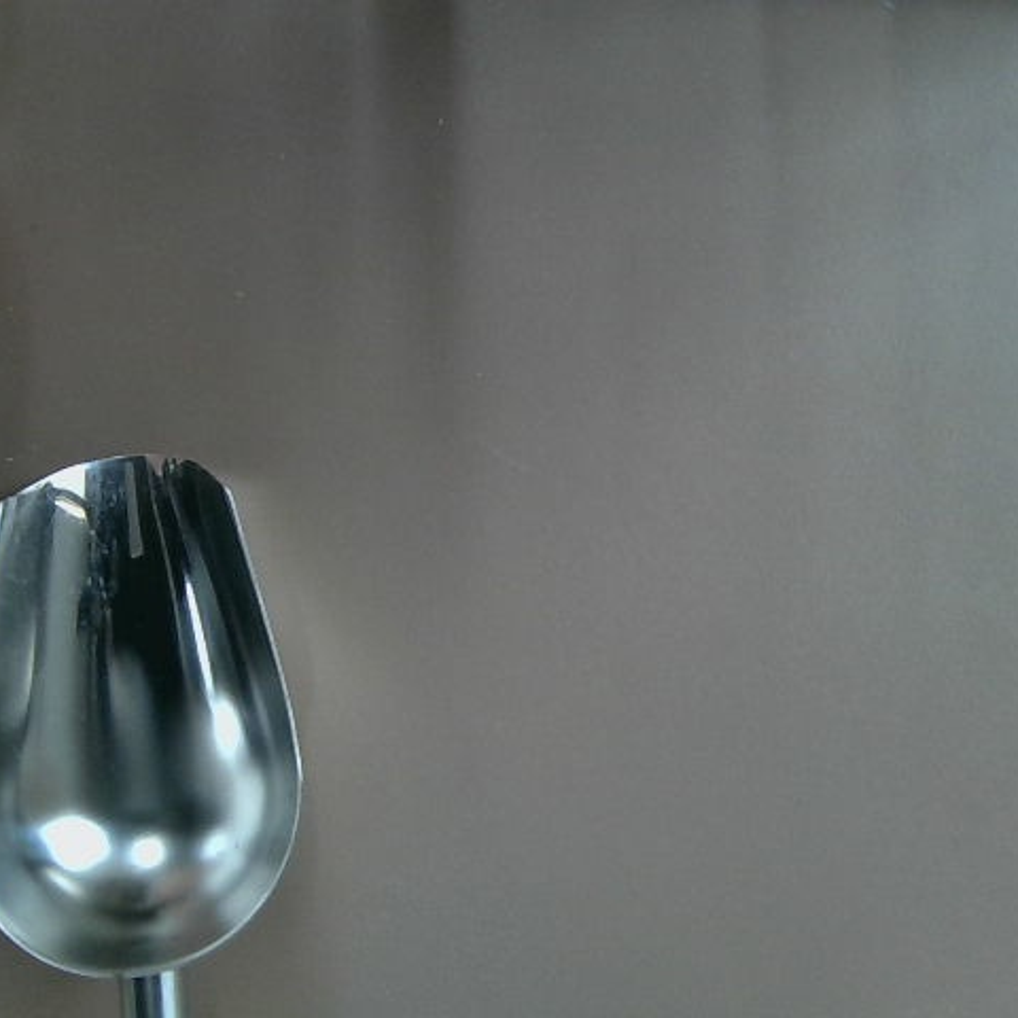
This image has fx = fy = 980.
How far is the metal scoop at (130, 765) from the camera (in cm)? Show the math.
Physical size ≈ 14.7 cm
Edges: (107, 974), (165, 459)
Apparent size = √((165 - 107)² + (974 - 459)²) = 518 px
Distance from the camera = focal length · physical size / apparent size = 980 · 14.7 / 518 = 27.8 cm
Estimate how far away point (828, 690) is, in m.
0.321
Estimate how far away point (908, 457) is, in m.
0.319
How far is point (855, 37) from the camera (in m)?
0.311
